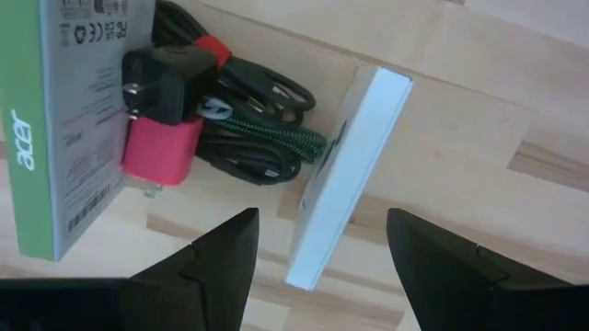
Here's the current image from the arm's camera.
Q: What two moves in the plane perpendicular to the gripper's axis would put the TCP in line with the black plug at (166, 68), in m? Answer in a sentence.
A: It's 0.070 metres to the left and 0.050 metres up in the gripper's frame.
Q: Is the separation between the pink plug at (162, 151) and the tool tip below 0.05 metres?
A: no
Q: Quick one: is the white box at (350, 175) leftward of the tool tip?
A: no
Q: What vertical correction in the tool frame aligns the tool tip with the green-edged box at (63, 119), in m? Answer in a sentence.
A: It's 0.034 metres up.
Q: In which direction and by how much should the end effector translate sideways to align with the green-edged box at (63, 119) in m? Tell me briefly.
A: Approximately 0.096 metres to the left.
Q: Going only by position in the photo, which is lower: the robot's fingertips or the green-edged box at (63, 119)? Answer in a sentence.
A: In the photo, the robot's fingertips appear lower than the green-edged box at (63, 119).
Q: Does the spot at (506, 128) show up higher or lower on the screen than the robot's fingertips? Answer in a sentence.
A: The spot at (506, 128) is higher in the picture.
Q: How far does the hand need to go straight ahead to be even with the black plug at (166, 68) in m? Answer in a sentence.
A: I'd say 0.048 metres.
